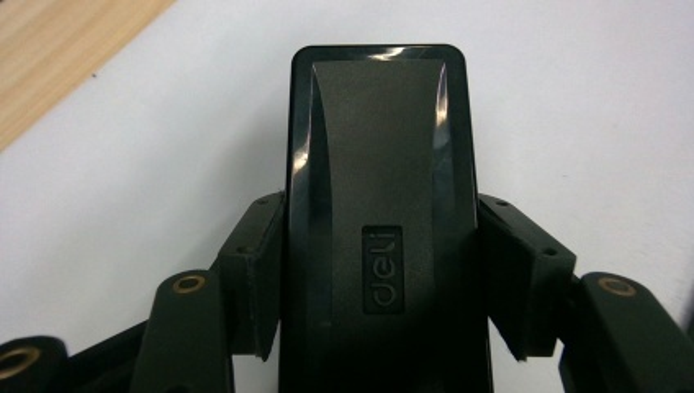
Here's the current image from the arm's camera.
depth of the wooden strip seen at column 56, row 49
Answer in cm. Roughly is fine. Don't use digits.
Sixteen centimetres
From where the camera stands, is point column 593, row 221 or point column 491, row 279 closer?
Point column 491, row 279
how far apart the wooden strip seen at column 56, row 49 and point column 609, row 182
Answer in cm. Roughly is fine. Don't use digits.
Twenty-five centimetres
depth of point column 305, row 31
Answer in cm. Roughly is fine. Don't use digits.
Sixteen centimetres
What's the camera's distance to point column 608, row 233 (cm)? Roughly is fine. Don't use digits.
Fourteen centimetres
